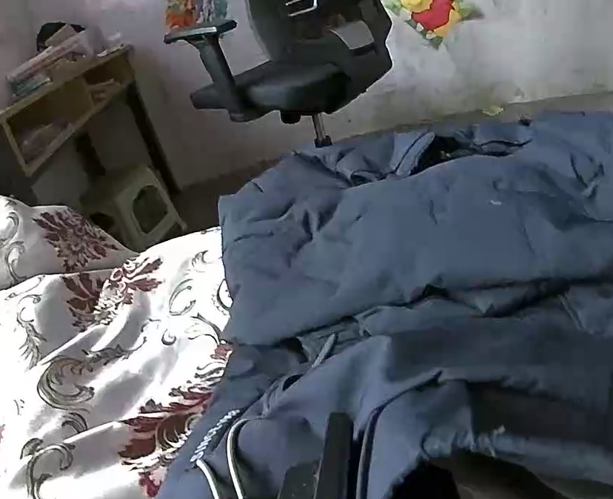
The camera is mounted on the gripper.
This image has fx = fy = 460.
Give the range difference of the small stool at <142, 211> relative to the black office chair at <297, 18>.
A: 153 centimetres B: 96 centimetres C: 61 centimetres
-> C
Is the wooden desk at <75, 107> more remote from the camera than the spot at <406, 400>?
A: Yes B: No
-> A
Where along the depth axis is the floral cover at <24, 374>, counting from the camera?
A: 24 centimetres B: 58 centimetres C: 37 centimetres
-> C
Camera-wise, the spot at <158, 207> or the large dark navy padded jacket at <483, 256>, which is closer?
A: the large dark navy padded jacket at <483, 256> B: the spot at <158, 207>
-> A
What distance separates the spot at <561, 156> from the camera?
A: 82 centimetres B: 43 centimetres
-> B
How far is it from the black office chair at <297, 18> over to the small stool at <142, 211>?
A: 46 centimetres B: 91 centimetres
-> B
